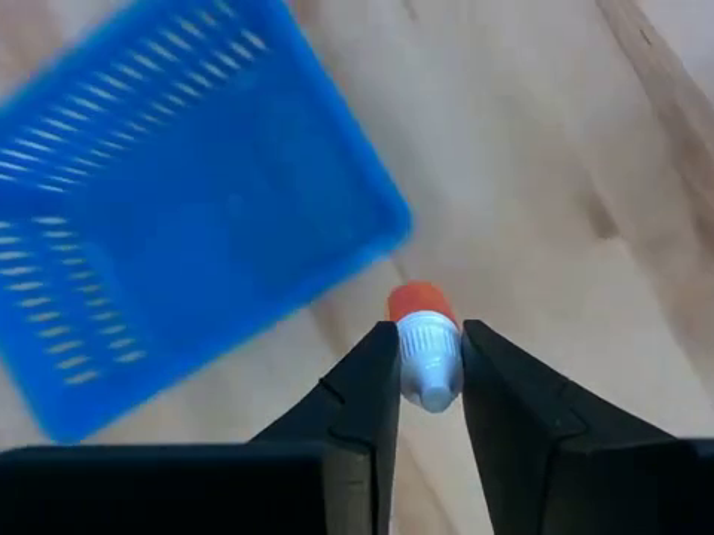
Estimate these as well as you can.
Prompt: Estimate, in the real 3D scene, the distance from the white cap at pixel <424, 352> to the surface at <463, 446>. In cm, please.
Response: About 13.1 cm apart.

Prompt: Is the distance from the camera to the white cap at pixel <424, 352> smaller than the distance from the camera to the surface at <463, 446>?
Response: Yes

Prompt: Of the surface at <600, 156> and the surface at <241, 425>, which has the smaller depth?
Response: That's the surface at <600, 156>.

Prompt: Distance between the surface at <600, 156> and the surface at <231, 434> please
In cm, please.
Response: approx 20.5 cm

